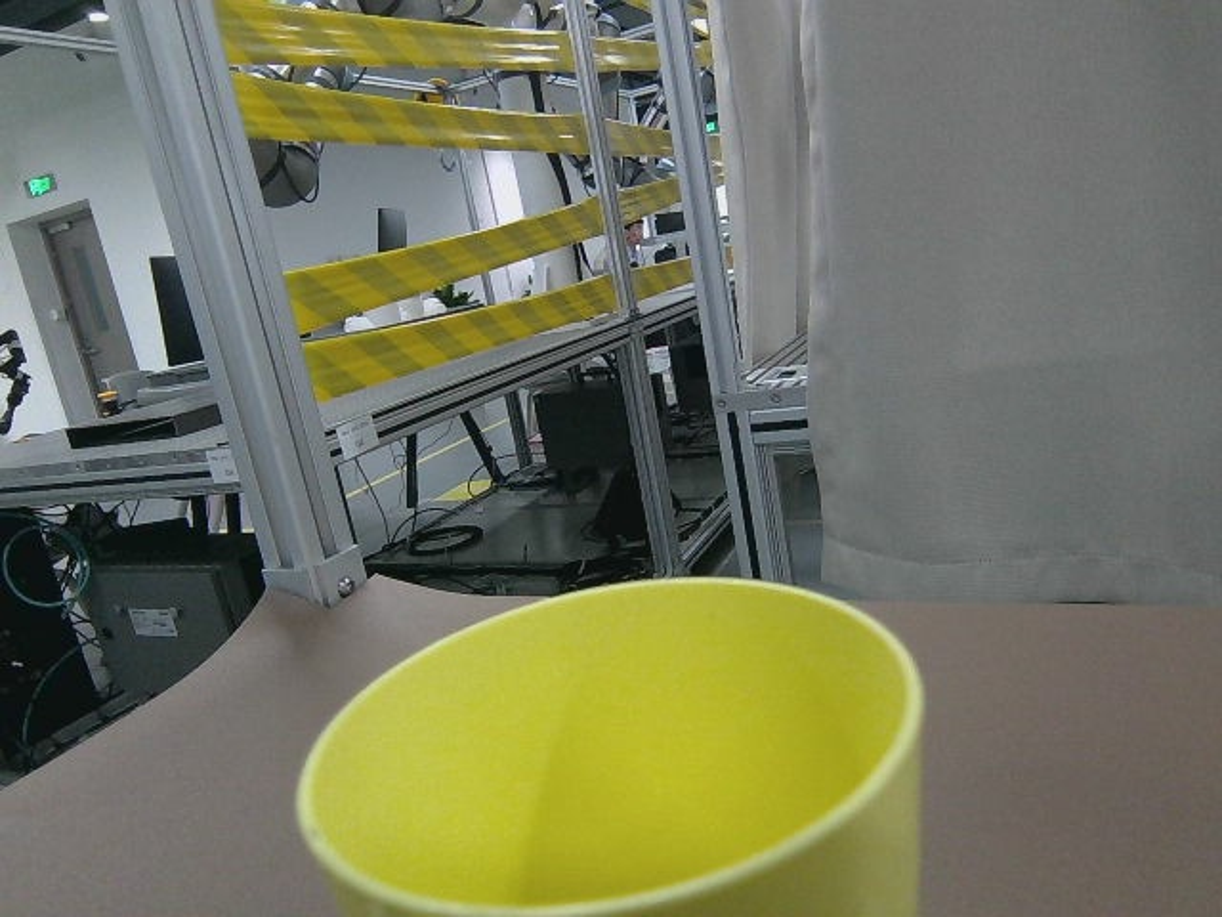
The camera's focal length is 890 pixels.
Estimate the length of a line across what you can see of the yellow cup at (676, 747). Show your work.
Actual size: about 7.5 cm
Endpoints: (314, 747), (917, 747)
Size in pixels = 917 - 314 = 603 px
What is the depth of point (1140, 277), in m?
0.78
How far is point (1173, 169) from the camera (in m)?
0.74
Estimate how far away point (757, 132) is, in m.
1.11
